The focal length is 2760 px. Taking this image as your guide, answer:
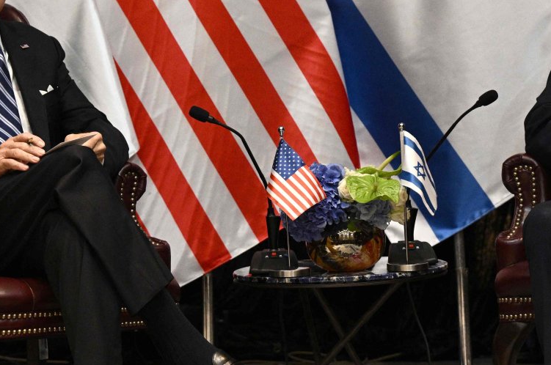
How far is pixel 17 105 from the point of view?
747cm

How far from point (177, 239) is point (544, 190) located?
5.80 ft

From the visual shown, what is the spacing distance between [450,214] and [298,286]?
2.17 m

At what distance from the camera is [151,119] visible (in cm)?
871

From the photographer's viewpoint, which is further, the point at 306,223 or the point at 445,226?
the point at 445,226

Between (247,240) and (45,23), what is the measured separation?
0.94m

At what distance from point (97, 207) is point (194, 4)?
2.37 m

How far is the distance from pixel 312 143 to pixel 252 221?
1.03 feet

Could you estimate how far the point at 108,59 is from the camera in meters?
8.61

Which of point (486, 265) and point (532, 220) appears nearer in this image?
point (532, 220)

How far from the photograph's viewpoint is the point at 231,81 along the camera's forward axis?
8.73 metres

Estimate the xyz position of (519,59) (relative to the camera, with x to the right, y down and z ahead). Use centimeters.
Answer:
(77, -39, 875)

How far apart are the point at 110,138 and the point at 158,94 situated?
4.43 ft

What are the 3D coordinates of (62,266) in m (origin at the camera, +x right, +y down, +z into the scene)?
(-0.49, 0.19, 6.41)

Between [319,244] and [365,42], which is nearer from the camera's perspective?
[319,244]

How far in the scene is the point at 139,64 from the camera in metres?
8.76

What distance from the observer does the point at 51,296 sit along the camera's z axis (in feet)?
21.9

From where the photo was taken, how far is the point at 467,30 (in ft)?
28.8

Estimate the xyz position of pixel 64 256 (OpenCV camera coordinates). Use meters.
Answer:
(-0.49, 0.17, 6.42)

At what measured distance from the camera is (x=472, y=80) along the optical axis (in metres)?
8.78

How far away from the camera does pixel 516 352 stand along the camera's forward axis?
684 cm
